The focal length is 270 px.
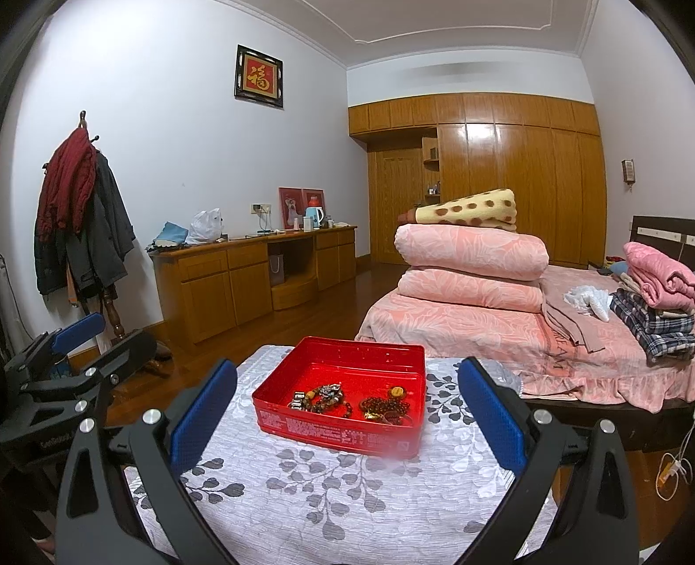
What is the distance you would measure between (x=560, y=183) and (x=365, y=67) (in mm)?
3199

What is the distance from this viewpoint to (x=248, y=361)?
575 mm

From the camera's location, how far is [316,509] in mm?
233

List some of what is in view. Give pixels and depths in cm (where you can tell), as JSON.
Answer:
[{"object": "wooden sideboard", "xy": [242, 277], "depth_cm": 182.3}, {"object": "orange bead", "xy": [386, 404], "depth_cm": 41.6}, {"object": "grey leaf-patterned cloth", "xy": [330, 499], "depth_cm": 24.9}, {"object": "red tin box", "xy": [334, 430], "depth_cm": 32.4}, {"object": "coat stand", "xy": [111, 313]}, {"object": "bed", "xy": [478, 331], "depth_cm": 83.3}]

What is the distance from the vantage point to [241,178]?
7.234 ft

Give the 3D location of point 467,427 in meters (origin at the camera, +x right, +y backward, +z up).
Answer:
(0.189, -0.352, -0.228)

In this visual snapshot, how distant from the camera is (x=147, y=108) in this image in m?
1.258

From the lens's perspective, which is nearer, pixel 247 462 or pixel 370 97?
pixel 247 462

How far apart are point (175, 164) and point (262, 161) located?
0.935 meters

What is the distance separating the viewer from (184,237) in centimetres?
165.1

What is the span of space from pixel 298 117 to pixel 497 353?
304.6cm

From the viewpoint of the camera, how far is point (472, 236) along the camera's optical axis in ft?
3.169

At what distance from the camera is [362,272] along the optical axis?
353.9 cm

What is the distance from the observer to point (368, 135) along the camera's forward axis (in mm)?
3568

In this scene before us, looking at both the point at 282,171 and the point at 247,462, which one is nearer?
the point at 247,462

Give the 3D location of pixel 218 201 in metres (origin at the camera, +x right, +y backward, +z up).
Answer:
(-1.086, -2.037, 0.687)

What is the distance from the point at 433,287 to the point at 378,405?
73.1cm

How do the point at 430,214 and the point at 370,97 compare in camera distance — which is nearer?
the point at 430,214
